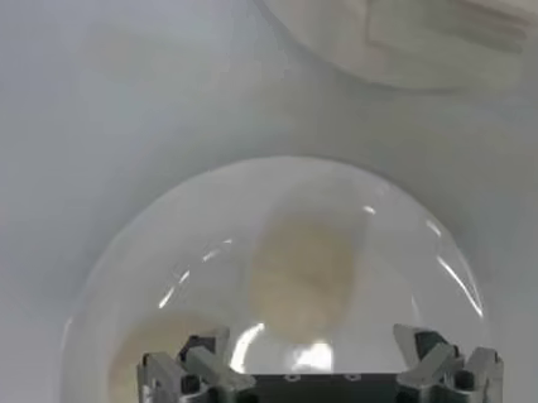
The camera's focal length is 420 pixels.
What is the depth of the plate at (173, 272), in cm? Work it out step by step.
Physical size ≈ 27.8 cm
Edge pixels: (62, 358), (441, 226)
Size in the image = √((441 - 62)² + (358 - 226)²) = 401 px
Depth = focal length · physical size / size in the image = 420 · 27.8 / 401 = 29.1 cm
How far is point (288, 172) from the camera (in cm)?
29.5
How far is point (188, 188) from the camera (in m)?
0.28
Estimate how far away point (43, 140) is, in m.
0.28
